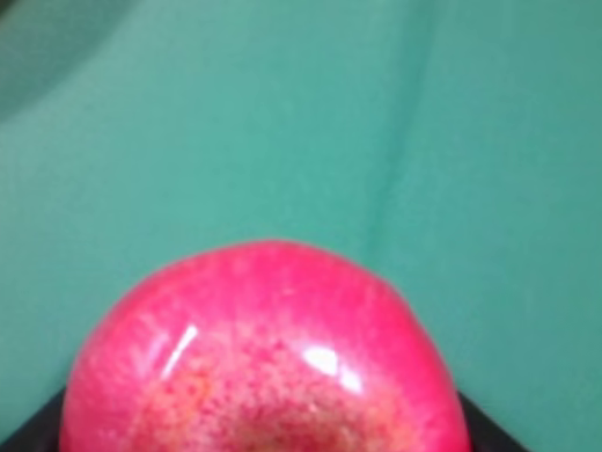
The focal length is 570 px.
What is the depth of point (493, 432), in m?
0.098
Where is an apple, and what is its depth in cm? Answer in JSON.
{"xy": [262, 408], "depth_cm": 8.3}
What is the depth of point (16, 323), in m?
0.155
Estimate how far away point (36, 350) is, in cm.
15.5
